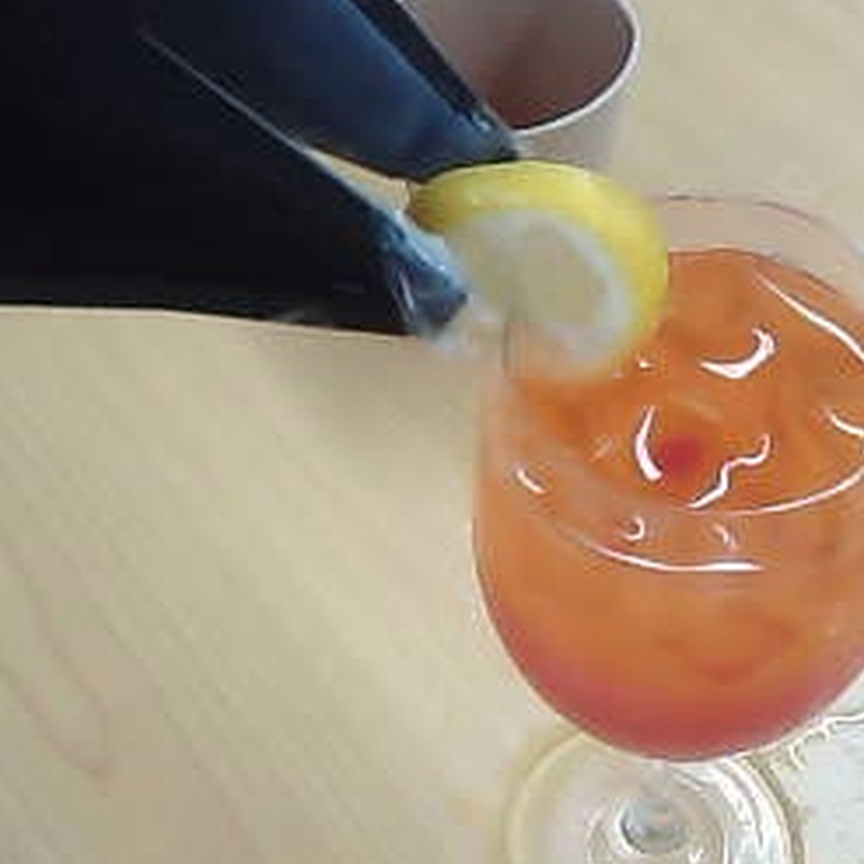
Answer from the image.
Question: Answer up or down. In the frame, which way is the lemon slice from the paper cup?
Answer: down

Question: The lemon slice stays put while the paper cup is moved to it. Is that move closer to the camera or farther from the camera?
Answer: closer

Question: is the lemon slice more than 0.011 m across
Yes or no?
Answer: yes

